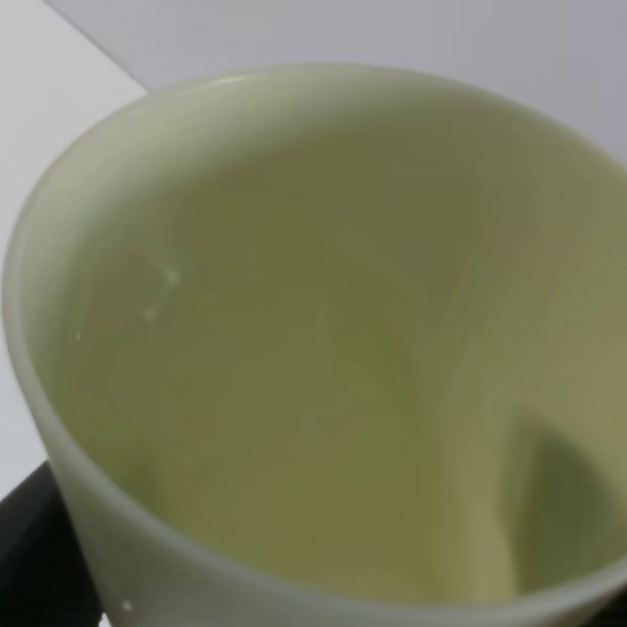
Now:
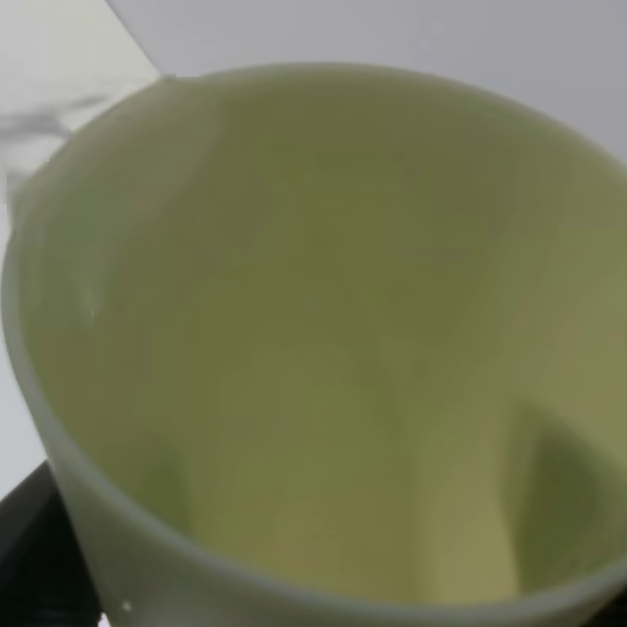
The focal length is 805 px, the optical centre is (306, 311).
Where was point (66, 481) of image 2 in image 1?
on the gripper
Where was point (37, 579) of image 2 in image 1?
on the gripper
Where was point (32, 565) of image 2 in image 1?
on the gripper
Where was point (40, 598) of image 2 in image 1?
on the gripper
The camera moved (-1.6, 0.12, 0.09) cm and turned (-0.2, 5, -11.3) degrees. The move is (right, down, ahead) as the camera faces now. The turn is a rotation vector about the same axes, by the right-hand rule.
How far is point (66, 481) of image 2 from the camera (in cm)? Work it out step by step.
Same point in image 1: it moves with the camera, so can't triangulate
Depth by eye ≈ 10.3 cm
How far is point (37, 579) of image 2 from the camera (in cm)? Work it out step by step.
Same point in image 1: it moves with the camera, so can't triangulate
Depth by eye ≈ 9.4 cm
